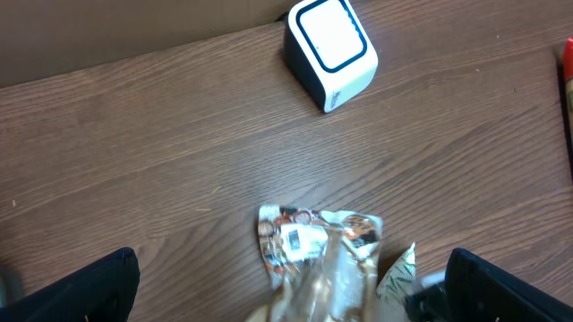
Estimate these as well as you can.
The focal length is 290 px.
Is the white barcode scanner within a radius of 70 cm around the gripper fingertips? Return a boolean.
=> True
